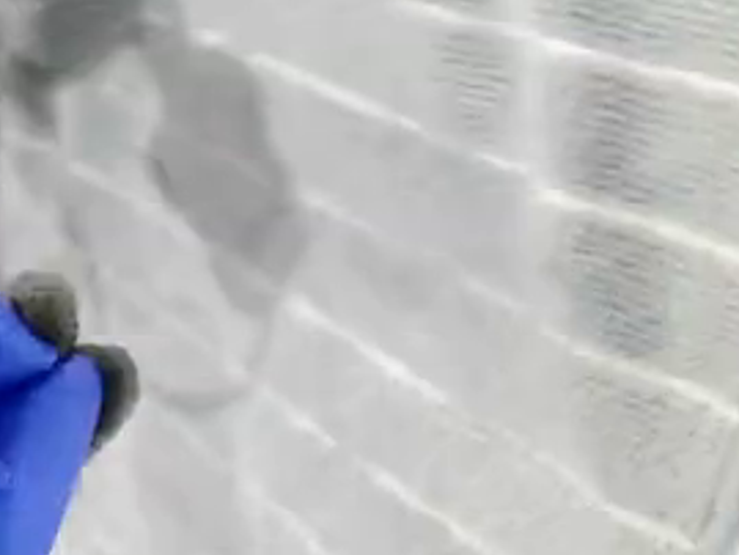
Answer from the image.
Q: Along the viewing direction, how far away is the towel located at (x=528, y=138)?
A: approximately 25.0 centimetres
Q: Checking: how far is the spot at (x=619, y=223) from my camera right now?
A: approximately 23.6 centimetres
Q: Give the 3D distance separating the spot at (x=619, y=223) and the towel located at (x=528, y=138).
A: approximately 2.6 centimetres
Q: I need to know if the spot at (x=210, y=108) is closer than 20 centimetres to the camera.
A: no
Q: The spot at (x=594, y=67) and the spot at (x=259, y=487): which of them is farther from the lens?
A: the spot at (x=259, y=487)
Q: Depth check: is the spot at (x=542, y=48) in front of the spot at (x=364, y=435) from the camera's point of view?
A: yes
Q: Estimate how far from the lens the spot at (x=342, y=553) is.
A: approximately 29.3 centimetres
